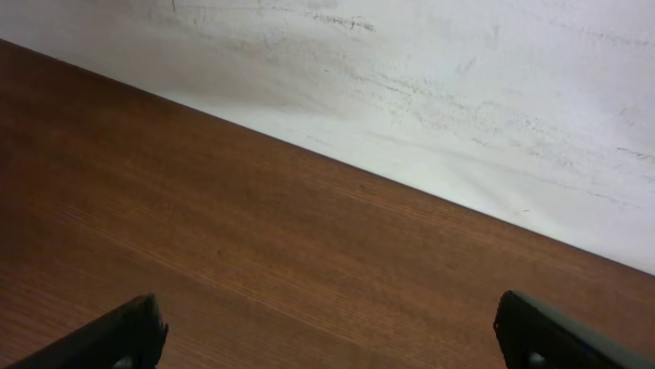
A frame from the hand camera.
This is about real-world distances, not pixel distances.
**Question:** I want to know how far pixel (x=15, y=55) is from pixel (x=51, y=189). No need to be exact.
**Answer:** roughly 7 inches

**Question:** Checking: how far is pixel (x=15, y=55) from my camera right now? No need to be exact.
**Answer:** roughly 15 inches

**Question:** From where this photo was taken, how far away is pixel (x=267, y=30)? No need to be exact.
**Answer:** roughly 9 inches

